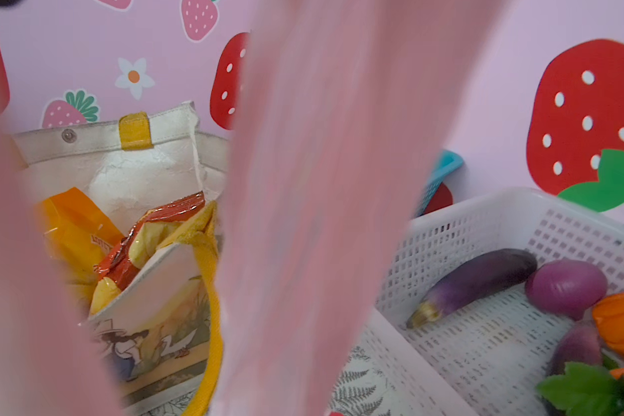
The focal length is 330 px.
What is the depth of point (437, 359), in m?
0.36
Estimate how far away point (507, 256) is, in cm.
43.2
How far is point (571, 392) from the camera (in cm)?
27.8
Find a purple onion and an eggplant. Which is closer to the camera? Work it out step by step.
Purple onion: pixel (567, 287), depth ≈ 37.3 cm
Eggplant: pixel (474, 277), depth ≈ 41.3 cm
Compare the depths: 37.3 < 41.3
Closer: purple onion
